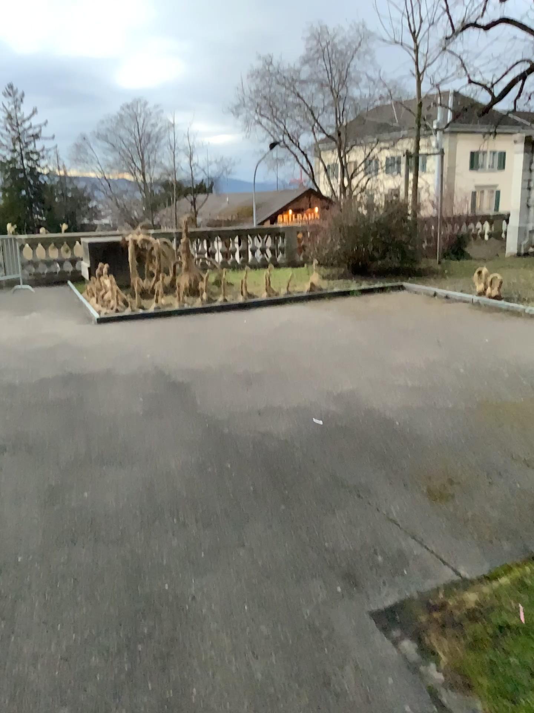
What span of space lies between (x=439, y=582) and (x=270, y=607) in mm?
696

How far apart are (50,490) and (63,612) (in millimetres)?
1092

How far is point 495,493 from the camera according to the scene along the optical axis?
3.05 m

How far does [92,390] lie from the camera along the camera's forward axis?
4.99 meters

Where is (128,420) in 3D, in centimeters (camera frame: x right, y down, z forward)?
(-99, 52, 426)

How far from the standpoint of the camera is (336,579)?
2.41 m

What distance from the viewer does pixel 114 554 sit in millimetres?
2594

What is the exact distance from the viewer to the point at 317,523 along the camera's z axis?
2818 mm

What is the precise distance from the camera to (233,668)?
194cm

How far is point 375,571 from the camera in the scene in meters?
2.46

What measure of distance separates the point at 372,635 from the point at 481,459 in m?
1.64

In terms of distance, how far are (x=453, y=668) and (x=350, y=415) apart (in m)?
2.41

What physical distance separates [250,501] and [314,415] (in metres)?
1.36

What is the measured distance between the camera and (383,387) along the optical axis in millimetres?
4891

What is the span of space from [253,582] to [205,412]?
6.94 feet

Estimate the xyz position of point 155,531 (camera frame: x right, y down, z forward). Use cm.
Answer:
(-52, 86, 277)

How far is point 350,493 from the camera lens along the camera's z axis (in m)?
3.11

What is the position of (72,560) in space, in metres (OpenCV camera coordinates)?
(-0.84, 0.91, 2.56)
